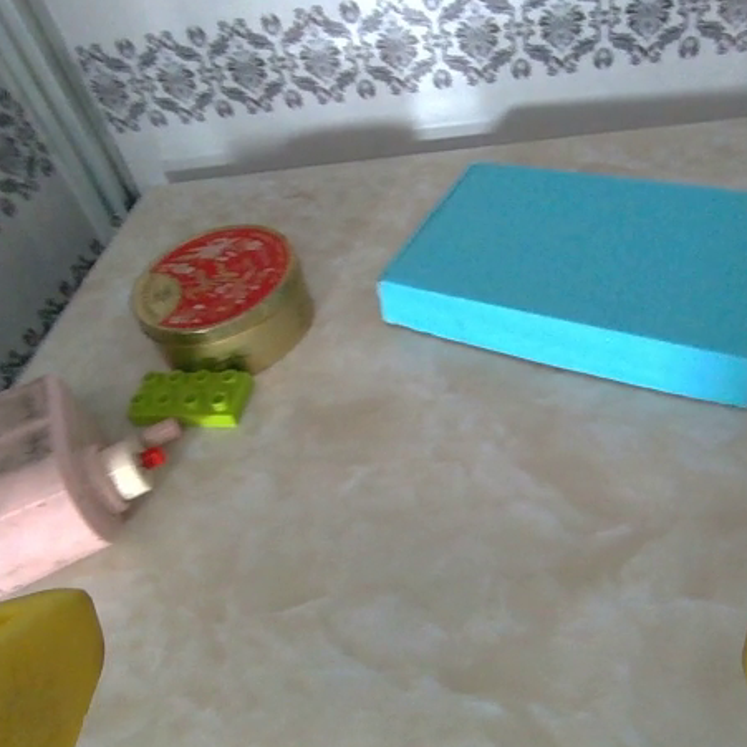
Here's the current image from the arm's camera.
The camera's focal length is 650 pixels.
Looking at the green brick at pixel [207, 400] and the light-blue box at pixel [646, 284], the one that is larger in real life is the light-blue box.
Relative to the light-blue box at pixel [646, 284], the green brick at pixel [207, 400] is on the left in the image.
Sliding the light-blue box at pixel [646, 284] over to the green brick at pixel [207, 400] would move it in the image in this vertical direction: down.
